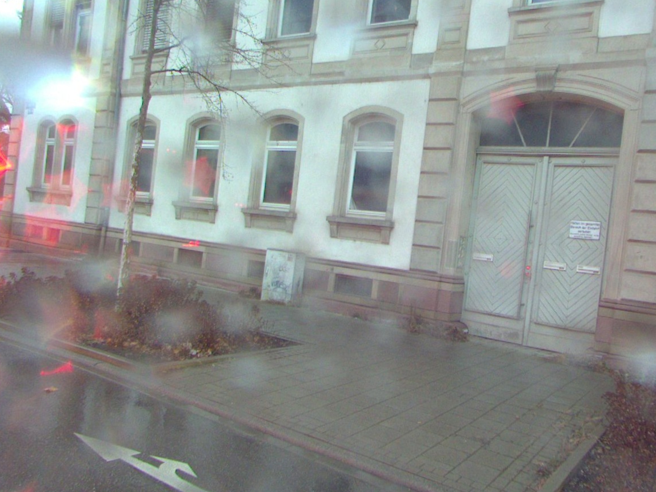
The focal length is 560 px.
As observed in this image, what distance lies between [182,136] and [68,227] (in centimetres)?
492

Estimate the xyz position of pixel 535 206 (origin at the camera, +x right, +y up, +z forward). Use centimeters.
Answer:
(353, 66, 932)

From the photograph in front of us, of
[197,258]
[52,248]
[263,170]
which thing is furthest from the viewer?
[52,248]

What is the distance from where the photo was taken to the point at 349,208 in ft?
37.2

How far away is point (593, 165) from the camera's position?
876 centimetres

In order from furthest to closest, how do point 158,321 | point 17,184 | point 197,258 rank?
point 17,184
point 197,258
point 158,321

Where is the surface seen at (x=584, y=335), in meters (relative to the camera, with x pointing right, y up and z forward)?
(4.11, -1.39, 8.66)

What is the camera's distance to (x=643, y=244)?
7.81 metres

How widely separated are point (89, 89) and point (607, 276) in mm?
14427

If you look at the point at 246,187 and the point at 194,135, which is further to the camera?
the point at 194,135

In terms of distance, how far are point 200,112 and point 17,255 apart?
6819 mm

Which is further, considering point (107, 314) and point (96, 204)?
point (96, 204)

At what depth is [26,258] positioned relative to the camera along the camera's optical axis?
16.3 meters

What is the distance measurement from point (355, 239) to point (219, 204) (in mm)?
3944

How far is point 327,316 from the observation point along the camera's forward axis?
10.7 meters

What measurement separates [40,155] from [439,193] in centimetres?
1362

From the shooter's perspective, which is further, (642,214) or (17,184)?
(17,184)

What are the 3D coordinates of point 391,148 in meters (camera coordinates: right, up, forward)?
(1.22, 1.80, 10.81)

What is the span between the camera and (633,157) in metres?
8.01

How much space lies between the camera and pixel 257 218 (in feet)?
41.5

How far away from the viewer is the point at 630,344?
7750 millimetres

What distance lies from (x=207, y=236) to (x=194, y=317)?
606 centimetres

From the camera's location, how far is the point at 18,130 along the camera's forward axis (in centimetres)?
1883
